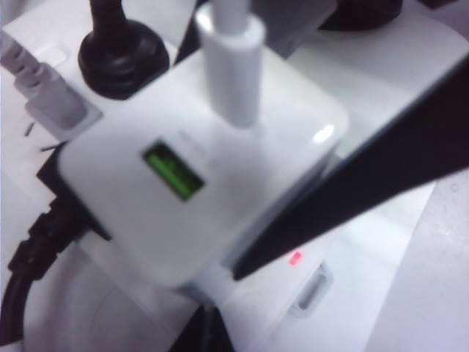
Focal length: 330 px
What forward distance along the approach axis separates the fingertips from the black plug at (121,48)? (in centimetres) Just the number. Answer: 9.3
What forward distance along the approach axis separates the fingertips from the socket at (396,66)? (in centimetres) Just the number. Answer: 15.3
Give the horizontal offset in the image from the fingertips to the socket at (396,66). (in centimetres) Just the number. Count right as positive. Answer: 10.5
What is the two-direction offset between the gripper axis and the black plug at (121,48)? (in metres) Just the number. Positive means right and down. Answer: -0.045, -0.057
